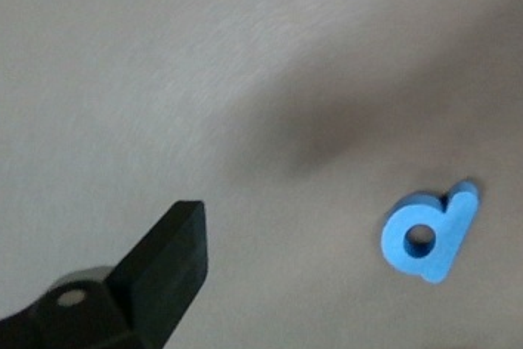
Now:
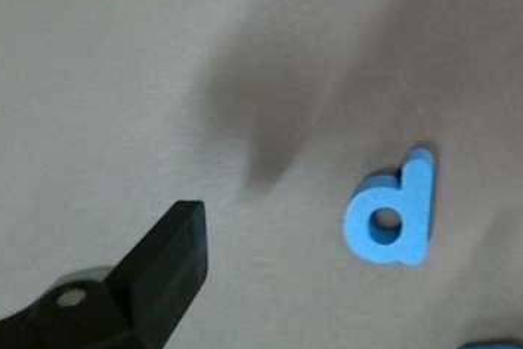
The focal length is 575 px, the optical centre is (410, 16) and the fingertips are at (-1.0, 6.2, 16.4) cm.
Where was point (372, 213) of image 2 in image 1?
[410, 227]
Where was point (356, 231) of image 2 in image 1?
[392, 240]
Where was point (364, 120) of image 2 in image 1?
[417, 142]
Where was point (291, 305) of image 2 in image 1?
[313, 302]
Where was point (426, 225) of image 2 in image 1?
[456, 250]
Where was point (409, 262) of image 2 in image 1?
[433, 279]
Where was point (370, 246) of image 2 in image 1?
[401, 256]
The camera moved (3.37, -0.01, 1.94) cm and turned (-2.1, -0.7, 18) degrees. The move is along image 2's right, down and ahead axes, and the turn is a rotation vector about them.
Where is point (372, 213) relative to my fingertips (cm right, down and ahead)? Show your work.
Same point in image 1: (410, 227)
Lens distortion: small
Without the rotation = (410, 227) rotated by (2.1, 0.7, -18) degrees = (478, 193)
Parallax in x = 478 - 372 = 106 px
Pixels from centre = 478 - 410 = 68 px
Depth = (focal length * move right - pixels from centre * move ahead) / parallax = (575 * 3.37 - 68 * 1.94) / 106 = (1937.75 - 131.92) / 106 = 1805.83 / 106 = 17.0 cm
Right of the camera = (x - centre x) * depth / focal length = (372 - 410) * 17.0 / 575 = -1.1 cm
Down from the camera = (y - centre y) * depth / focal length = (213 - 16) * 17.0 / 575 = 5.8 cm
From the fingertips = (right, down, depth) - fingertips = (-1.1, 5.8, 17.0) - (-1.0, 6.2, 16.4) = (-0.1, -0.4, 0.6) cm
Between the fingers? maybe
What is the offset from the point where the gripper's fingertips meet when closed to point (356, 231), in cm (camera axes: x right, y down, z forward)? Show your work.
Same point in image 1: (392, 240)
Lens distortion: small
Without the rotation = (392, 240) rotated by (2.1, 0.7, -18) degrees = (465, 210)
Parallax in x = 465 - 356 = 109 px
Pixels from centre = 465 - 410 = 55 px
Depth = (focal length * move right - pixels from centre * move ahead) / parallax = (575 * 3.37 - 55 * 1.94) / 109 = (1937.75 - 106.7) / 109 = 1831.05 / 109 = 16.8 cm
Right of the camera = (x - centre x) * depth / focal length = (356 - 410) * 16.8 / 575 = -1.6 cm
Down from the camera = (y - centre y) * depth / focal length = (231 - 16) * 16.8 / 575 = 6.3 cm
From the fingertips = (right, down, depth) - fingertips = (-1.6, 6.3, 16.8) - (-1.0, 6.2, 16.4) = (-0.6, 0.1, 0.4) cm
Between the fingers? yes
